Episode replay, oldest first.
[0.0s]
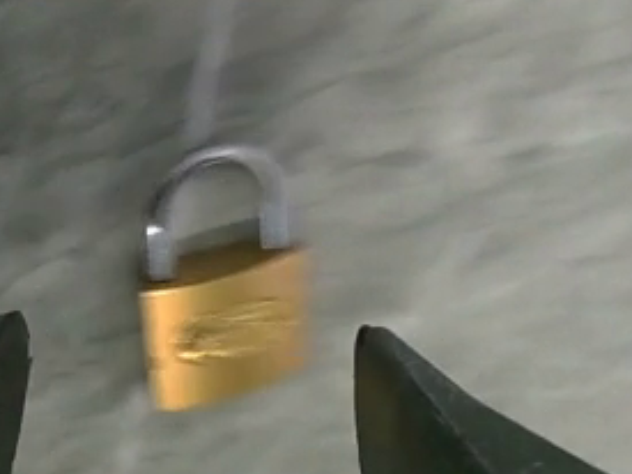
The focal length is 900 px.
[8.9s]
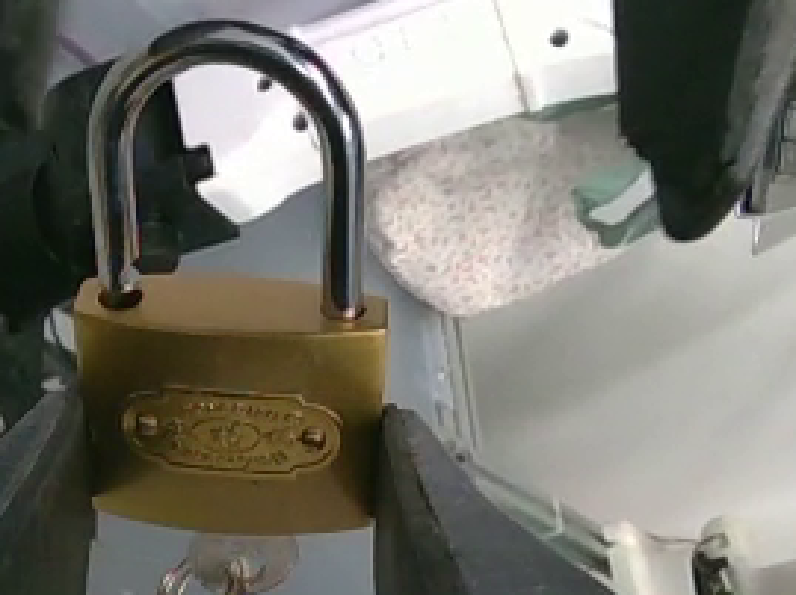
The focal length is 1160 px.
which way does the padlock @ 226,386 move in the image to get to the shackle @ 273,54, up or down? up
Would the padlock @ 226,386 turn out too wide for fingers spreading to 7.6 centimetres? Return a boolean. false
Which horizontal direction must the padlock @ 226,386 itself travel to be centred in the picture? right
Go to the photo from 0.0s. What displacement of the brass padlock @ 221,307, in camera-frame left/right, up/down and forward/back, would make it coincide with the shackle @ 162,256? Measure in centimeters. left by 1.3 centimetres; up by 1.1 centimetres; forward by 0.1 centimetres
